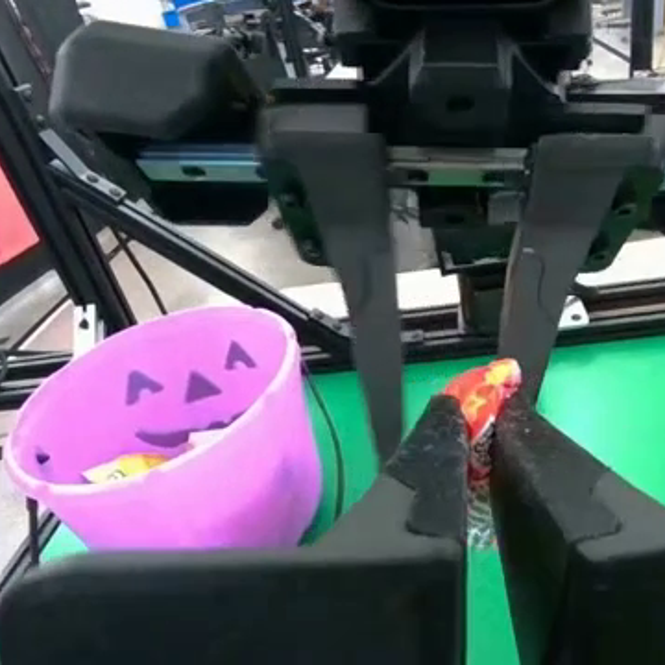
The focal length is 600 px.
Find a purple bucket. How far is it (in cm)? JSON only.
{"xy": [187, 379], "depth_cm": 45.5}
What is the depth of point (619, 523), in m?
0.062
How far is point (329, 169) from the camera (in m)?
0.140
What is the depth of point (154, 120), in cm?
13.6
